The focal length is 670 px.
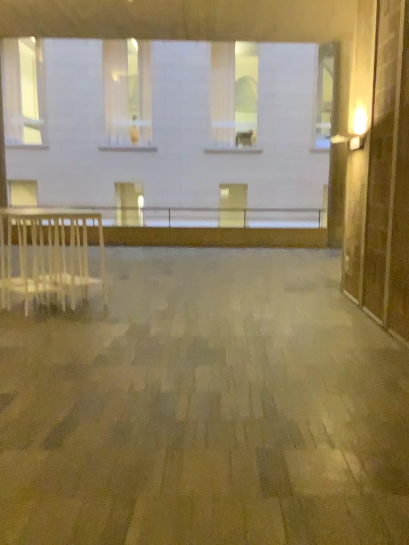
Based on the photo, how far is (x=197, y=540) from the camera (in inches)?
115

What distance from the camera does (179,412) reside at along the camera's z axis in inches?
179

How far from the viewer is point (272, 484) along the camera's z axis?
11.4 ft

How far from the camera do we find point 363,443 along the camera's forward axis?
401 cm

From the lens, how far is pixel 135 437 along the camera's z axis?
162 inches

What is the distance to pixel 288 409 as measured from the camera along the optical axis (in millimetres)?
4621

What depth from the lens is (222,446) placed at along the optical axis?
3.97 m

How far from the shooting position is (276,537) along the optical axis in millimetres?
2944

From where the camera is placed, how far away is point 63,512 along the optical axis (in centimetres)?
318
